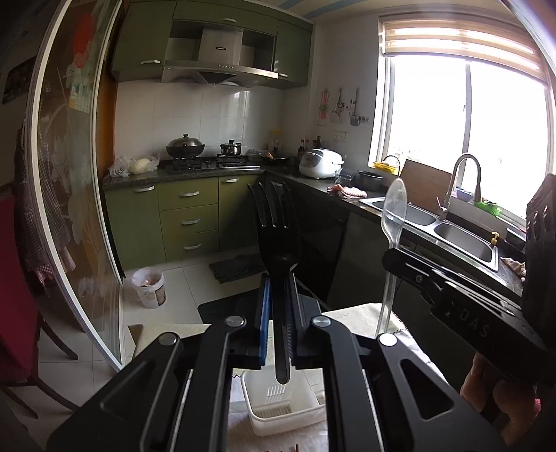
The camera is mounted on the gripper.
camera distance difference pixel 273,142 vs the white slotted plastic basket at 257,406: 1.9 metres.
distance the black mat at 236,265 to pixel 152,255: 0.7 metres.
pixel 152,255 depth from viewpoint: 1.5 metres.
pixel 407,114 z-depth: 1.2 metres.
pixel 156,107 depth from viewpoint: 1.5 metres.
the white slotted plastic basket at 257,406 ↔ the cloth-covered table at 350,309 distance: 0.3 metres.
